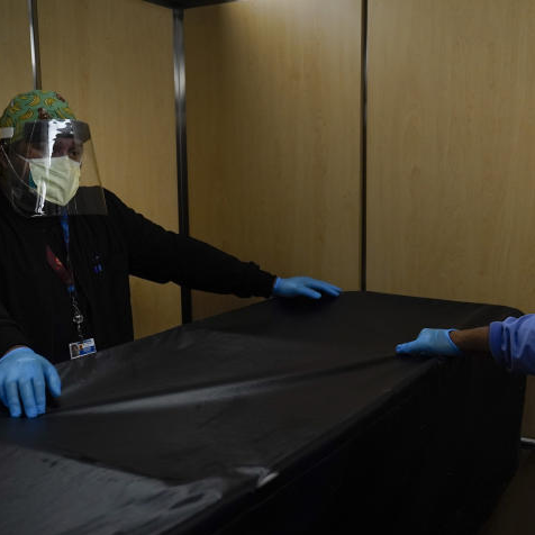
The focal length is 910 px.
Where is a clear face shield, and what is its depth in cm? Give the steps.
Location: (52, 170)
Opposite edges: (2, 137), (105, 209)
Span in the image = √((105 - 2)² + (209 - 137)²) = 126 px
Physical span ≈ 24.4 cm
Distance from the camera = focal length · physical span / span in the image = 910 · 24.4 / 126 = 176.2 cm
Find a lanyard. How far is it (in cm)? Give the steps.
Location: (66, 277)
Opposite edges: (61, 216), (80, 341)
Span in the image = √((80 - 61)² + (341 - 216)²) = 126 px
Physical span ≈ 25.8 cm
Distance from the camera = focal length · physical span / span in the image = 910 · 25.8 / 126 = 186.3 cm
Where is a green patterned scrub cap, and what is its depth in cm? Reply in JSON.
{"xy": [33, 110], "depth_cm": 178.2}
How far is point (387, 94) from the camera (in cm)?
217.4
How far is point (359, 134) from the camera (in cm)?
222.8
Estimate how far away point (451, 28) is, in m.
2.06
